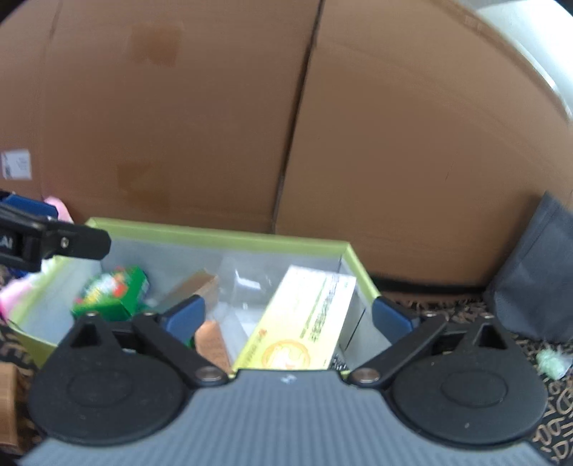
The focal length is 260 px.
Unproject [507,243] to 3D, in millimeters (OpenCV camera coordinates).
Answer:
(428, 17, 375)

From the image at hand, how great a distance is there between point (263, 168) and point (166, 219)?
13.0 centimetres

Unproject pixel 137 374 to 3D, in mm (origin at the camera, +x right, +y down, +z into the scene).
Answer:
(-35, 33, 50)

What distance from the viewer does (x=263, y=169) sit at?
28.8 cm

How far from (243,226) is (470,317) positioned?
1.332 feet

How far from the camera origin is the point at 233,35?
0.215 m

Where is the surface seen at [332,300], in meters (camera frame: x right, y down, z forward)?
(0.042, 0.055, 0.216)

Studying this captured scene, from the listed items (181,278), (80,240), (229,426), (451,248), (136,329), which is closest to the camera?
(229,426)

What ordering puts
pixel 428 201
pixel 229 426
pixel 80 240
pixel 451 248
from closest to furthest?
pixel 229 426, pixel 80 240, pixel 428 201, pixel 451 248

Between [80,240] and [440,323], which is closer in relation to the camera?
[440,323]

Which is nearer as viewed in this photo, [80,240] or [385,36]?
[80,240]

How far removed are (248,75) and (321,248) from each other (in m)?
0.194

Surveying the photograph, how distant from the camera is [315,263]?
27.5 cm

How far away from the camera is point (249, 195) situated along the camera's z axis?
0.984 ft

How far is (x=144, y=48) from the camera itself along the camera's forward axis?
0.674ft

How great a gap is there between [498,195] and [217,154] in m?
0.426

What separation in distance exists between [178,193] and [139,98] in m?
0.121

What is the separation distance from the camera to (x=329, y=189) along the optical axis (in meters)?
0.301

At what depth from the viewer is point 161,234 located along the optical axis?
242 millimetres

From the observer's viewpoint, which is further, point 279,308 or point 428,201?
point 428,201

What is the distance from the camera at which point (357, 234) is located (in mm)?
332

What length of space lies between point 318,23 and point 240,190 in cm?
20.9

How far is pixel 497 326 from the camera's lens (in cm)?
6.9
